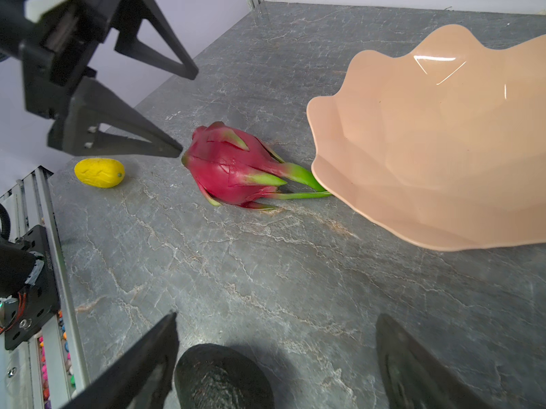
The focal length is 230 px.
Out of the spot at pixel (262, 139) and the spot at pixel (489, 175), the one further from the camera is the spot at pixel (262, 139).
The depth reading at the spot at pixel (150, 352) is 81 mm.
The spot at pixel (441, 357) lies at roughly 177 mm from the camera.
